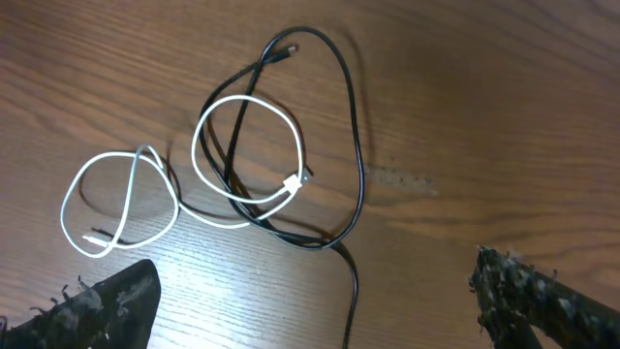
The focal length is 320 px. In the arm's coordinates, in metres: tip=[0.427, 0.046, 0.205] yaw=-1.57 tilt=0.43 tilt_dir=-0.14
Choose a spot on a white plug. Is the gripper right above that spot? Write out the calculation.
White plug: pixel (294, 181)
Where the gripper would land: (293, 208)
Error right in the picture ≈ 0.000 m
Error up in the picture ≈ 0.027 m
Picture right, in the arm's axes = (cos(yaw), sin(yaw)) = (cos(-1.57), sin(-1.57)) = (0.001, -1.000)
Picture up, in the arm's axes = (-sin(yaw), cos(yaw)) = (1.000, 0.001)
Move = error right × picture right + error up × picture up = 0.000 × (0.001, -1.000) + 0.027 × (1.000, 0.001) = (0.027, 0.000) m
Target = tip + move = (0.427, 0.046) + (0.027, 0.000) = (0.454, 0.046) m
Distance to move = √(0.027² + 0.000²) = 0.027 m
Lined up (within 0.02 m)? 0.027 ≥ 0.02, so no
